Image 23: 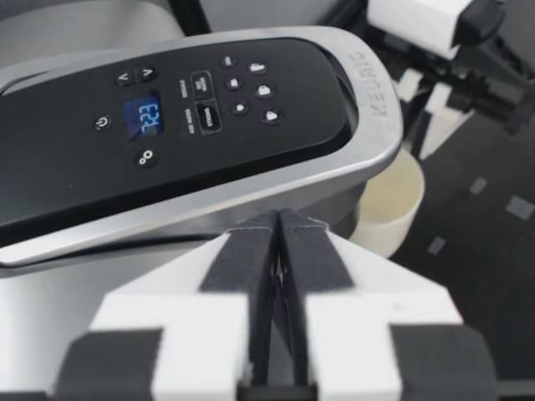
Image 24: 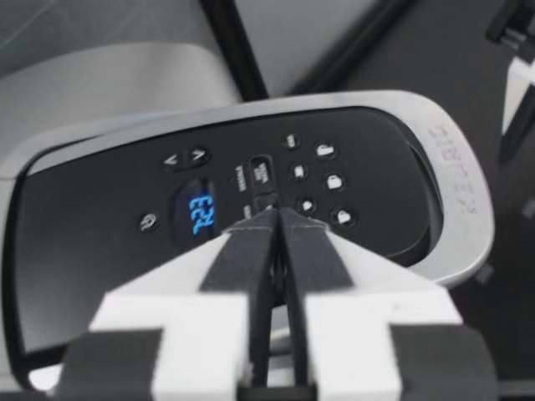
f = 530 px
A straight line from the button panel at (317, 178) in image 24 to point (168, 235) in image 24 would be 6.5 centimetres long.
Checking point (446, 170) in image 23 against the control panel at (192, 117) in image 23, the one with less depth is the control panel at (192, 117) in image 23.
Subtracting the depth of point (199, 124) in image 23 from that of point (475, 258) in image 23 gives 25.7 centimetres.
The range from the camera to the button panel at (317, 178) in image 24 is 22.1 centimetres.
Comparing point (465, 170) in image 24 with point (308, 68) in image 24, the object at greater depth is point (308, 68) in image 24.
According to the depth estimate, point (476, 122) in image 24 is 54.0 centimetres from the camera.
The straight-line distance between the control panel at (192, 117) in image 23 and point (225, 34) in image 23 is 6.0 centimetres.
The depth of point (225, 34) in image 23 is 28.1 centimetres.
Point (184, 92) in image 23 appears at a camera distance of 25.6 centimetres.
